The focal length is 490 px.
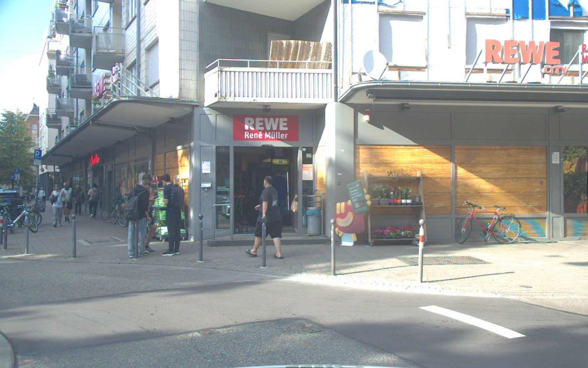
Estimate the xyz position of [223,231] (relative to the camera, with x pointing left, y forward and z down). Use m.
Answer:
(2.04, 13.42, 1.29)

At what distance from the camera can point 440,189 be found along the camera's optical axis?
13.1 metres

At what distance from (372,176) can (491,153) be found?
342 cm

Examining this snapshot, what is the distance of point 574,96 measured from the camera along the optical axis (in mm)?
11615

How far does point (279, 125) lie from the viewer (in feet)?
44.8

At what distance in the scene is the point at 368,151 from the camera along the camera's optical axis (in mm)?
12846

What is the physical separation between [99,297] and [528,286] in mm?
6239

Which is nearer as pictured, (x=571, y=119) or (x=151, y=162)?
(x=571, y=119)

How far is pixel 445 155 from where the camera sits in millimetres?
13095

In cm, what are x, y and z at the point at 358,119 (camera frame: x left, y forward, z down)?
(-154, 1281, -152)

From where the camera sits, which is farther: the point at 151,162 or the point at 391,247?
the point at 151,162

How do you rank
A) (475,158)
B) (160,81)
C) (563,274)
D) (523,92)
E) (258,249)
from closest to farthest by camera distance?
1. (563,274)
2. (258,249)
3. (523,92)
4. (475,158)
5. (160,81)

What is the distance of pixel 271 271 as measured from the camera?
9.16m

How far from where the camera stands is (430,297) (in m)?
6.85

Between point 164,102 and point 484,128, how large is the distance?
8.51 meters

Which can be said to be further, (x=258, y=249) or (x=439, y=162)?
(x=439, y=162)

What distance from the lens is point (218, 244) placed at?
12.3 m

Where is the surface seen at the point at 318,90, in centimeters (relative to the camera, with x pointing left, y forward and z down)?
(-52, 1300, -225)

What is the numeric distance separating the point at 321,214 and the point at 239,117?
3.37 metres

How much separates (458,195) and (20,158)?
261 feet

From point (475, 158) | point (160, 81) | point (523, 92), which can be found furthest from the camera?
point (160, 81)

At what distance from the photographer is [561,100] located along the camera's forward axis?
38.3ft

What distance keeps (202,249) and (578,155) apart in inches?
407
